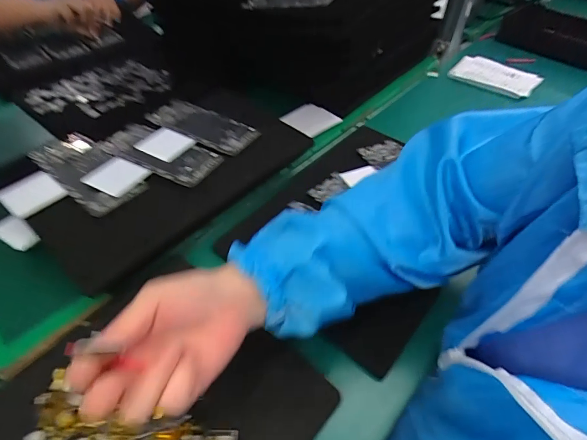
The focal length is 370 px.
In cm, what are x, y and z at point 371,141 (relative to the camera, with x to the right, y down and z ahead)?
(12.4, -12.6, 58.6)

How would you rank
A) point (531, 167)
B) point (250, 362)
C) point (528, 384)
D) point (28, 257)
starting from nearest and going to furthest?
point (528, 384)
point (531, 167)
point (250, 362)
point (28, 257)

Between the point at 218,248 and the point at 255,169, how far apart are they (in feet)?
0.407

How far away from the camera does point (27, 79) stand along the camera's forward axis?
0.727m

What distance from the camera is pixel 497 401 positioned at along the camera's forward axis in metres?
0.262

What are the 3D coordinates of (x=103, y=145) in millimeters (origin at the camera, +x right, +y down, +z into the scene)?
(-256, -101, 494)

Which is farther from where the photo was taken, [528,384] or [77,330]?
[77,330]

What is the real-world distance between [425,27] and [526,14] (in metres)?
0.325

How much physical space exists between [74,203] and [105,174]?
2.05 inches

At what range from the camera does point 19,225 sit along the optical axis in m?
0.415

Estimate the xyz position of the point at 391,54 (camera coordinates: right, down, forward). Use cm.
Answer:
(19.8, -33.3, 73.7)

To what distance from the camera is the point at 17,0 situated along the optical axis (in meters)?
0.742

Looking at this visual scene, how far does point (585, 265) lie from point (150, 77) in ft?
2.523

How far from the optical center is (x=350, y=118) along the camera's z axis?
0.634 meters

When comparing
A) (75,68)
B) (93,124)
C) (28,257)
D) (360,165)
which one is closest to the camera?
(28,257)

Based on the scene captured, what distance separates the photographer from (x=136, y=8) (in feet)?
3.578

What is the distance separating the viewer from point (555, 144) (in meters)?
0.249

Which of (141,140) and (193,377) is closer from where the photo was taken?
(193,377)

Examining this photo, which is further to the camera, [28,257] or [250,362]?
[28,257]

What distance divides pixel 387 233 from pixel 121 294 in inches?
11.56

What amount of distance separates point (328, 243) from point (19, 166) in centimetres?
42.5

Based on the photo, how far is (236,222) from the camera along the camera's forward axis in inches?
19.07

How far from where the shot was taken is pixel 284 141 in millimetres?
544
